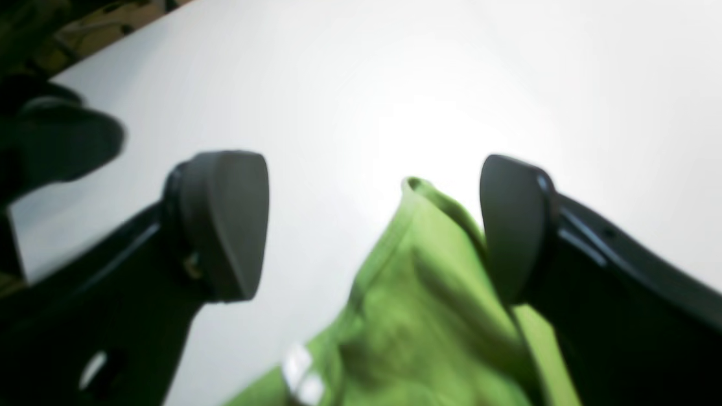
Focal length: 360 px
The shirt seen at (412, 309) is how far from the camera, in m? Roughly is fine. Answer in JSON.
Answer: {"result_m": 0.19}
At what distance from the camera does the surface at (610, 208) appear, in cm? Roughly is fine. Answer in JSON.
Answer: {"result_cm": 20}
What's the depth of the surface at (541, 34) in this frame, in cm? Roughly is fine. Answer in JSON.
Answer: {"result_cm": 30}
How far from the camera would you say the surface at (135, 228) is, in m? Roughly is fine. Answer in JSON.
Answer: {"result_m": 0.07}
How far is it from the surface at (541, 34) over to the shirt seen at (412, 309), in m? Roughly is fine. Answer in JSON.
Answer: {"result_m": 0.26}
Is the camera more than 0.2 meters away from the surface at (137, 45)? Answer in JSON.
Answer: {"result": true}
